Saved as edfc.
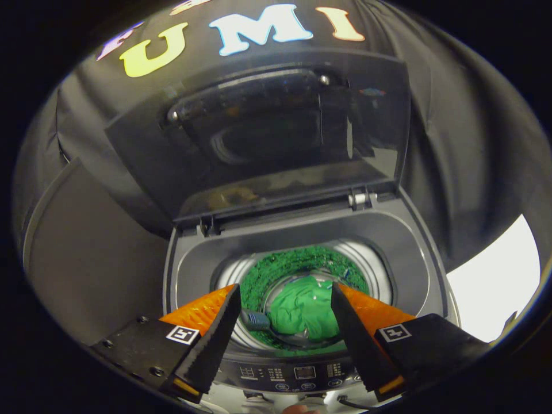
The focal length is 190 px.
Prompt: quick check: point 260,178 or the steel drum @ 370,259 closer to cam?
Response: point 260,178

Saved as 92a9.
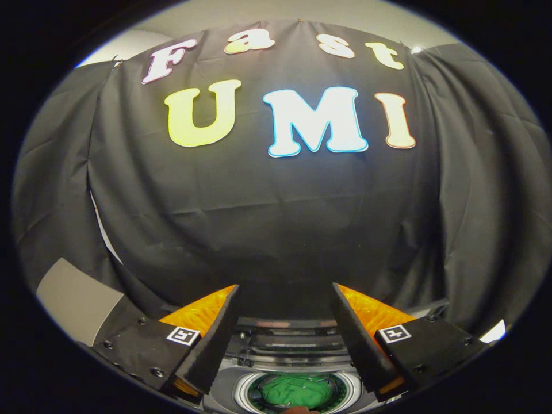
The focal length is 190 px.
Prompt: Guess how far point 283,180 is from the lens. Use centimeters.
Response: 66.3

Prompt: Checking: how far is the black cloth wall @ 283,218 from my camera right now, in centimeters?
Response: 69.2

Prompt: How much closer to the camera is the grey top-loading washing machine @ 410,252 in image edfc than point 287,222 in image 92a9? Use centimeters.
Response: 50.1

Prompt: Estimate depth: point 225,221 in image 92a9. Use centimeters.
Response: 69.9

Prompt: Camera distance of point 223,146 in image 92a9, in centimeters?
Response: 64.1

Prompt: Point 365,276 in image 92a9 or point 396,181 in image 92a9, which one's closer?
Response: point 396,181 in image 92a9

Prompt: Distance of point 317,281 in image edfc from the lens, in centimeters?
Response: 27.5

